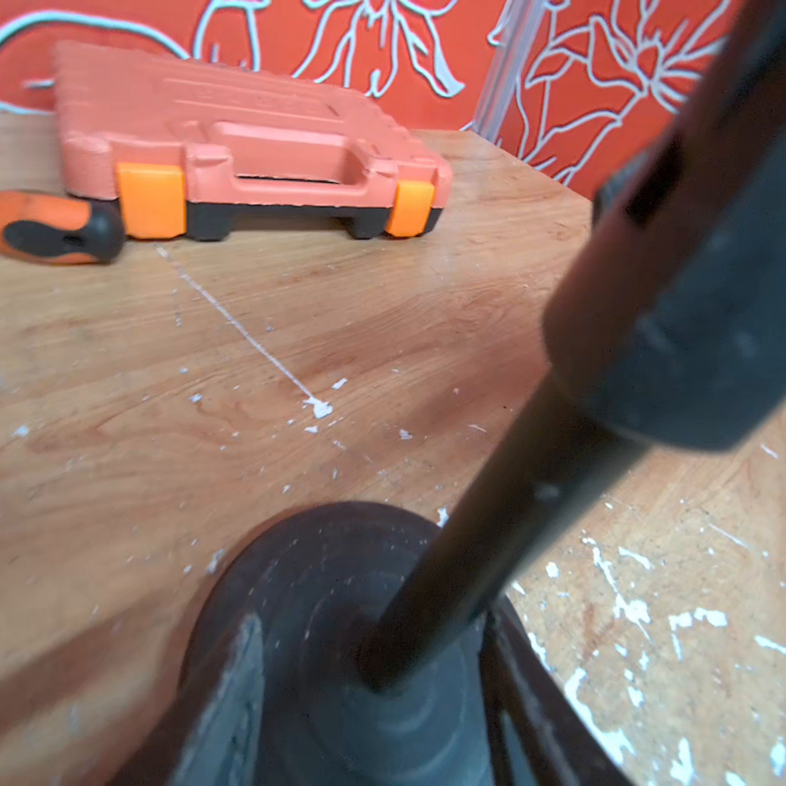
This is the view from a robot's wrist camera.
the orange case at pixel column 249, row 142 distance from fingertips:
293 mm
